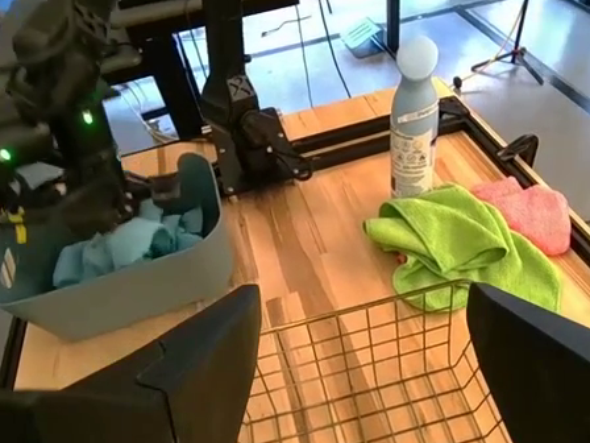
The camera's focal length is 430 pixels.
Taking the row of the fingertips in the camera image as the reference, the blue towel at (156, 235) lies above it.
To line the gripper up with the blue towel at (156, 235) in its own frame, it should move 0.215 metres left and 0.128 metres down.
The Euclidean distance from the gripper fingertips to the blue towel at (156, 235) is 0.445 metres.
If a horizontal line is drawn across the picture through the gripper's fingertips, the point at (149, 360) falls below it.
